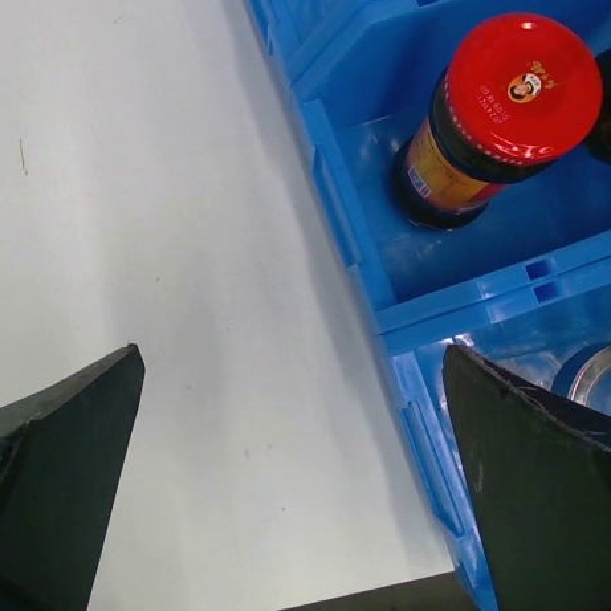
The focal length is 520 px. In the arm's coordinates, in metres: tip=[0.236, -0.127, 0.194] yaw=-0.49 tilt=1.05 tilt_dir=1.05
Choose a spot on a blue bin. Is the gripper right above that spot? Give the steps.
Blue bin: pixel (359, 44)
Going straight down, the gripper lands at: (281, 372)
Gap right in the picture: about 0.040 m
Gap up in the picture: about 0.162 m
Picture right, in the arm's axes = (cos(yaw), sin(yaw)) = (cos(-0.49), sin(-0.49)) = (0.882, -0.471)
Picture up, in the arm's axes = (-sin(yaw), cos(yaw)) = (0.471, 0.882)
Move = gap right * picture right + gap up * picture up = 0.040 * (0.882, -0.471) + 0.162 * (0.471, 0.882) = (0.112, 0.124) m
New position = tip + move = (0.236, -0.127) + (0.112, 0.124) = (0.348, -0.003) m
Length of the move = sqrt(0.112^2 + 0.124^2) = 0.167 m
Lined up (within 0.02 m)? 0.167 >= 0.02, so no
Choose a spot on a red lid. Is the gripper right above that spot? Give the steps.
Red lid: pixel (524, 84)
Going straight down, the gripper lands at: (281, 372)
Gap right in the picture: about 0.101 m
Gap up in the picture: about 0.116 m
Picture right, in the arm's axes = (cos(yaw), sin(yaw)) = (cos(-0.49), sin(-0.49)) = (0.882, -0.471)
Picture up, in the arm's axes = (-sin(yaw), cos(yaw)) = (0.471, 0.882)
Move = gap right * picture right + gap up * picture up = 0.101 * (0.882, -0.471) + 0.116 * (0.471, 0.882) = (0.144, 0.055) m
New position = tip + move = (0.236, -0.127) + (0.144, 0.055) = (0.380, -0.072) m
Length of the move = sqrt(0.144^2 + 0.055^2) = 0.154 m
Lined up (within 0.02 m)? 0.154 >= 0.02, so no
